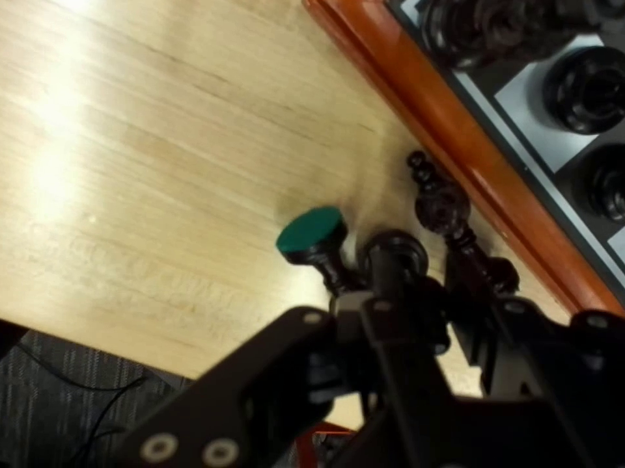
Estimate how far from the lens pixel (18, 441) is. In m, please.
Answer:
1.383
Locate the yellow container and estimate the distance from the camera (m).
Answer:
can't see any yellow container
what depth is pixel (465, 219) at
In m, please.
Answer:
0.182
